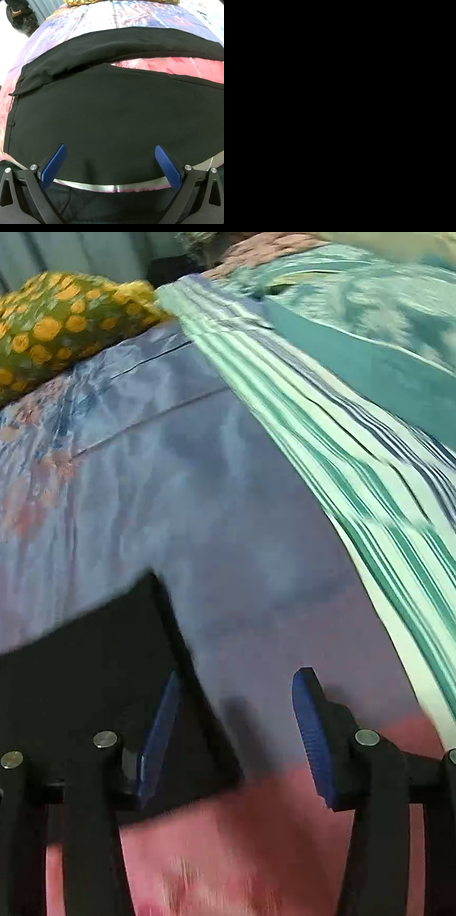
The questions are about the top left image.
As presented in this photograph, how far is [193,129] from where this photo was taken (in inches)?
5.85

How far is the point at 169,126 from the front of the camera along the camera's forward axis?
0.514 ft

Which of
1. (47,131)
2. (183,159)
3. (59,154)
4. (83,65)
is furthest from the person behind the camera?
(83,65)

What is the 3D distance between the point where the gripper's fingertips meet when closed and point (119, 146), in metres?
0.03

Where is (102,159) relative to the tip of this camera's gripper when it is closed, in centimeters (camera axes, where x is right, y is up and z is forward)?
(-1.2, -3.8, 2.4)

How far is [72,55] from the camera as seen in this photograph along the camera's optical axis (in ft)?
0.68

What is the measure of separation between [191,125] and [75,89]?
0.23 m

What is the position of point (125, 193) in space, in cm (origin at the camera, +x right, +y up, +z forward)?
(2.4, -13.9, 14.1)

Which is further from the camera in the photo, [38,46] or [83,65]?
[38,46]

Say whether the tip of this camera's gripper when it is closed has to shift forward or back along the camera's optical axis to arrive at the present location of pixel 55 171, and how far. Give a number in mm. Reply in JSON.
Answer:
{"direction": "back", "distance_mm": 56}

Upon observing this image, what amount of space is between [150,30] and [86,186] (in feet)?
1.43

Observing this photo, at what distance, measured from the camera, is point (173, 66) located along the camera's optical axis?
0.20m

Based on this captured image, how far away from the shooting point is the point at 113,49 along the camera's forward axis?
200 millimetres

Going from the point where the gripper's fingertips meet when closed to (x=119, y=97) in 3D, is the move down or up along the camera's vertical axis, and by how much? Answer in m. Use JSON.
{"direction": "up", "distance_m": 0.061}

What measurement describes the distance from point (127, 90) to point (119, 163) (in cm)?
12.1

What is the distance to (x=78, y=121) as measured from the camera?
175 millimetres

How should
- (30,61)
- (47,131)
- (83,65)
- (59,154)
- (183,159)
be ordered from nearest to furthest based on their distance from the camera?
(59,154) < (183,159) < (47,131) < (83,65) < (30,61)

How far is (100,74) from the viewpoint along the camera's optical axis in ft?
0.62

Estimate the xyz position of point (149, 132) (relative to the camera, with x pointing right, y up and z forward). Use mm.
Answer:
(60, -32, 158)

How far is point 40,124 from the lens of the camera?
0.607ft

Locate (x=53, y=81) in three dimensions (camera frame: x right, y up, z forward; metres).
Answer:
(-0.134, 0.072, 0.212)

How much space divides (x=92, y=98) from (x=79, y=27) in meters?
0.38

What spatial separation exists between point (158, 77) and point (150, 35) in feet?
0.52

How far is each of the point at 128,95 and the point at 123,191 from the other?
168 millimetres

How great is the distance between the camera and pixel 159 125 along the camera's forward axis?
0.16 metres

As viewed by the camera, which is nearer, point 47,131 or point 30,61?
point 47,131

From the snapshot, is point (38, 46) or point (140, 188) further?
point (38, 46)
